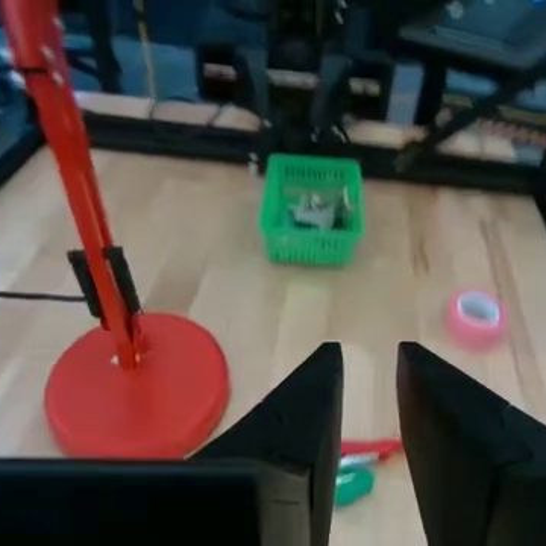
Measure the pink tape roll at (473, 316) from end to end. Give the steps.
Actual size: about 6.3 cm
Opposite edges: (475, 290), (475, 348)
Size in pixels = 348 - 290 = 58 px
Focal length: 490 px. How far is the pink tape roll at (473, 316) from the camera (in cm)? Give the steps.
Distance = focal length * actual size / size in pixels = 490 * 6.3 / 58 = 53.2 cm
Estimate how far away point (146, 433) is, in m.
0.379
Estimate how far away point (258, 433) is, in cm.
6.5
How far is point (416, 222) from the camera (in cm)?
66.0
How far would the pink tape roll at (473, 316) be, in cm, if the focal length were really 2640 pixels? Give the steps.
Distance = focal length * actual size / size in pixels = 2640 * 6.3 / 58 = 286.8 cm
